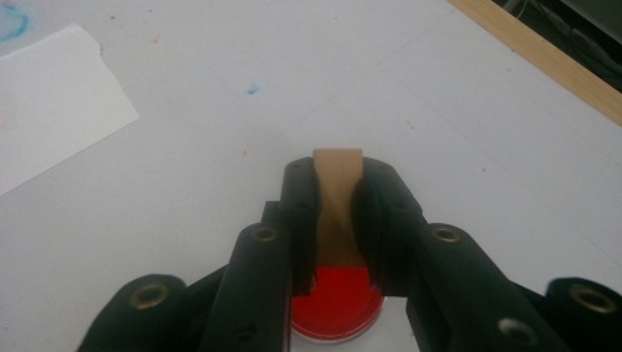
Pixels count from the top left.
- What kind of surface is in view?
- A white surface with small coloured marks
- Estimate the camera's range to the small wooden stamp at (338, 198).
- 3.8 inches.
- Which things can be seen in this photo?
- A black gripper, a wooden block, a round red object, and a piece of white paper on a white surface.
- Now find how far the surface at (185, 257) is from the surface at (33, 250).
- 3.4 inches.
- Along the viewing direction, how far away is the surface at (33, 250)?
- 7.3 inches.
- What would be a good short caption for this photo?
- Gripper holding a small wooden block
